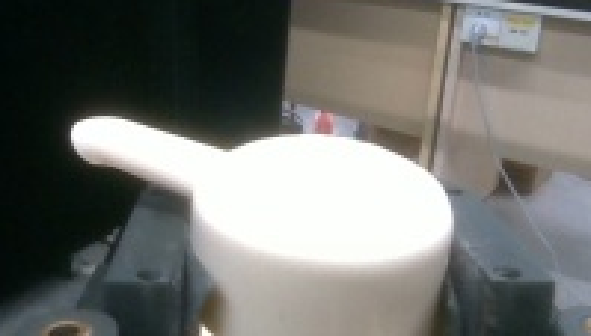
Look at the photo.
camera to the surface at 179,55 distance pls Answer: 1.33 m
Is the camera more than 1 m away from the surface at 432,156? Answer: yes
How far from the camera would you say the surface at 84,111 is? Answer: 1.31 m
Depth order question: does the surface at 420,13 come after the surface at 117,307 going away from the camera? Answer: yes
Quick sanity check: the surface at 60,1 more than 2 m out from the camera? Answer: no
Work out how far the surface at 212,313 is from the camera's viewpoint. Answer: 0.09 m
